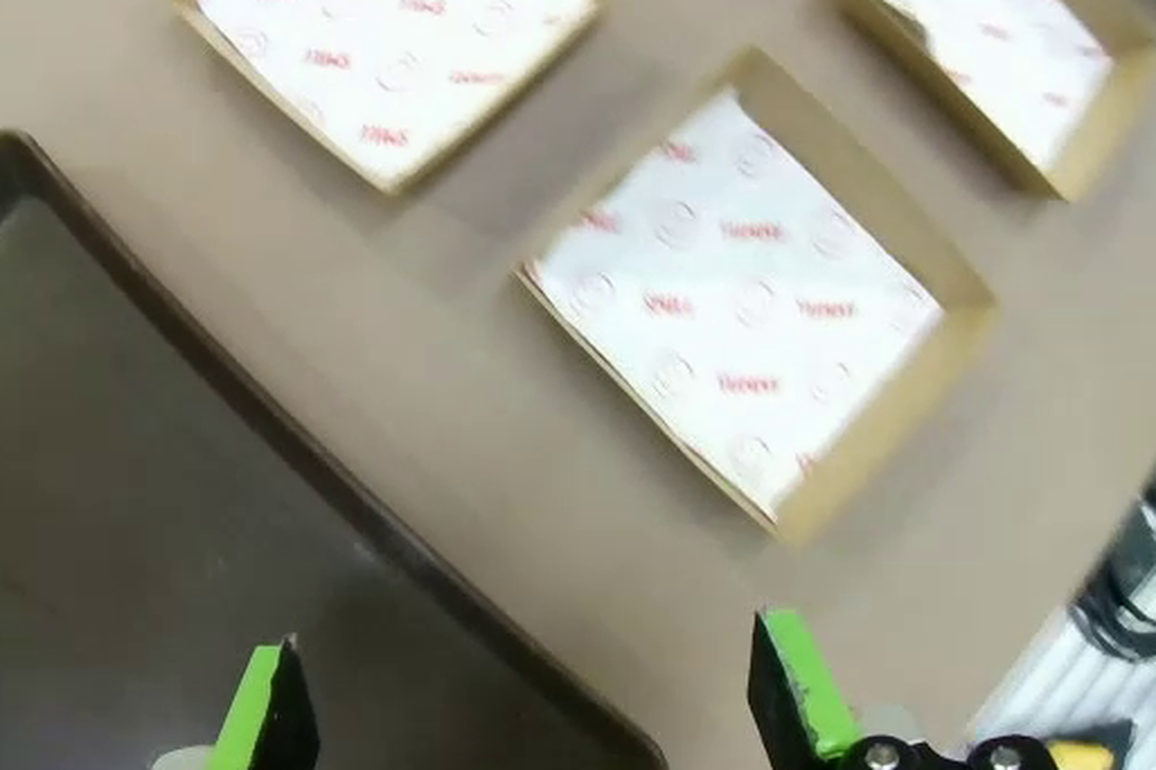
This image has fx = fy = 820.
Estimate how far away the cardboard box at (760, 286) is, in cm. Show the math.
Actual span ~ 15.0 cm
Edge pixels: (627, 152), (907, 433)
Span in pixels = sqrt((907 - 627)**2 + (433 - 152)**2) = 397 px
Distance from the camera = focal length * actual span / span in pixels = 820 * 15.0 / 397 = 31.0 cm
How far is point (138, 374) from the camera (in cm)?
29.4
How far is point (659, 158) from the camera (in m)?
0.308
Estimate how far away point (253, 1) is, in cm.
30.5
